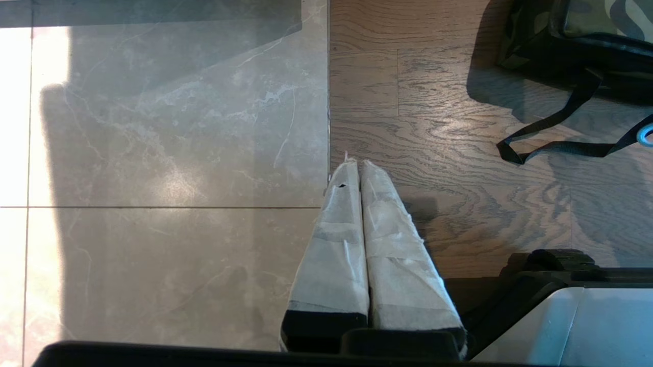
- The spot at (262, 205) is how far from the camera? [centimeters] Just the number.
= 61.6
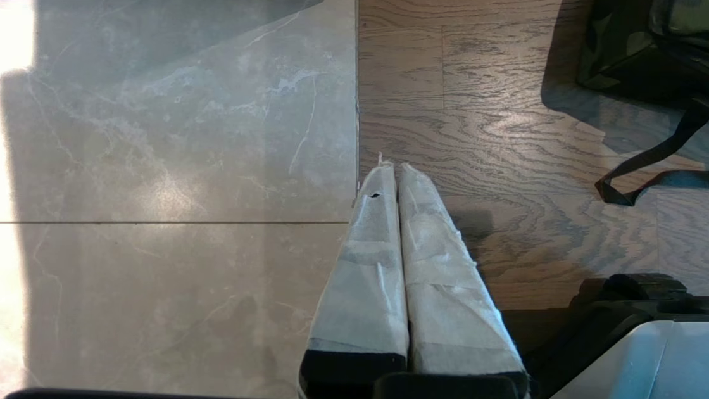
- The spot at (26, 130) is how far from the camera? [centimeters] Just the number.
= 65.9
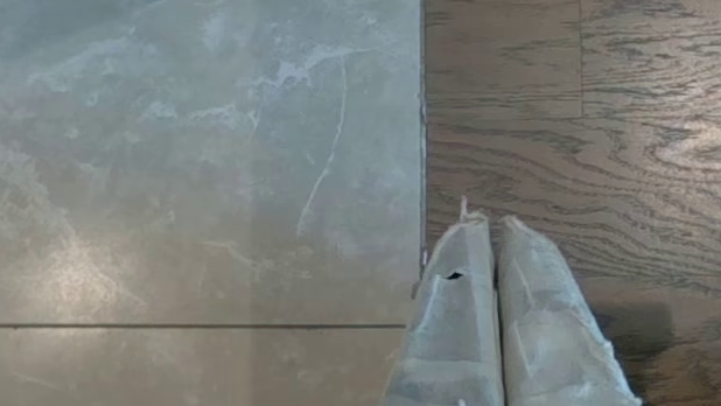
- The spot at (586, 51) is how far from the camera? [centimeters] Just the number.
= 61.5
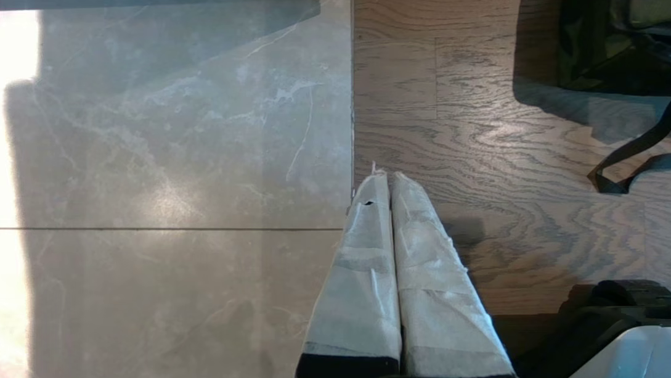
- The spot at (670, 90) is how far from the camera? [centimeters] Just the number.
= 53.7
